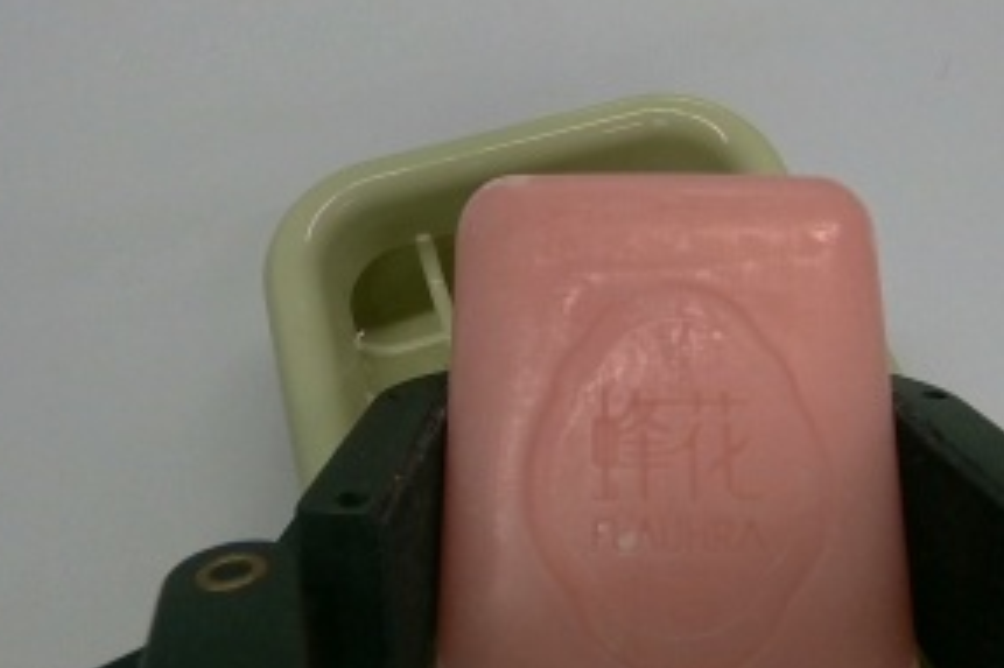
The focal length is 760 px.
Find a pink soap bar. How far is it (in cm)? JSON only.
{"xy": [676, 655], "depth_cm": 6.9}
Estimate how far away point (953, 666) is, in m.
0.08
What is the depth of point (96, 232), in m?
0.16
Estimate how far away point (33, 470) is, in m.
0.14
